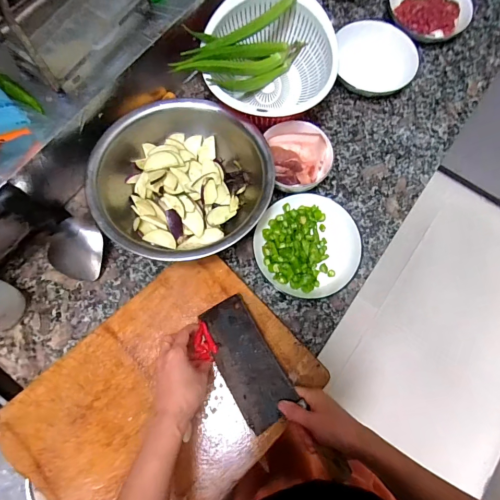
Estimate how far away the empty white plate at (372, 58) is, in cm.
68.6
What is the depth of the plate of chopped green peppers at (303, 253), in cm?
57.2
